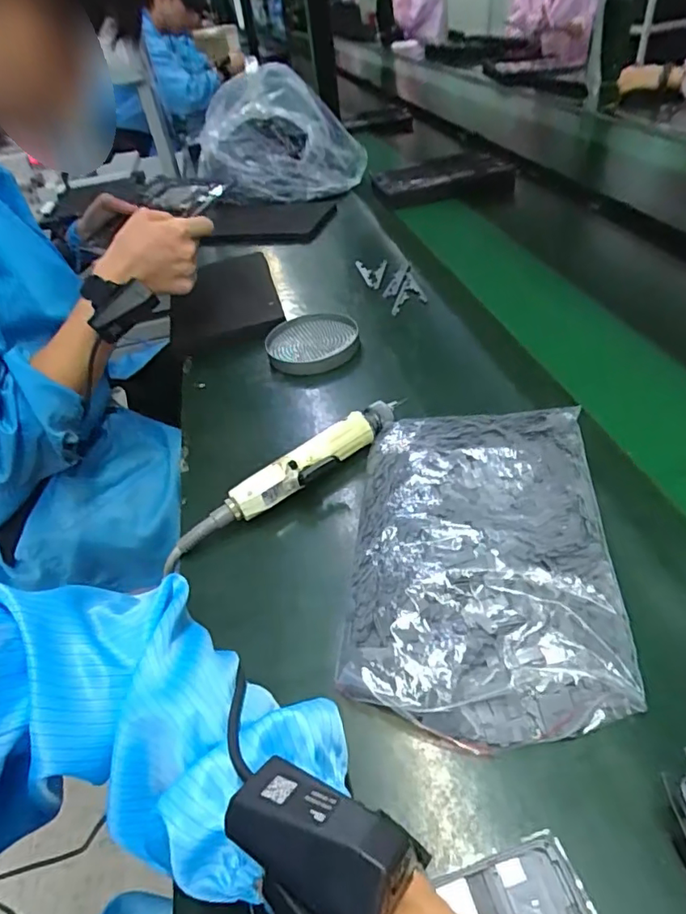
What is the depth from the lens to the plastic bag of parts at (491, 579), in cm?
40.3
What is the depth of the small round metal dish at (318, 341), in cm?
66.3
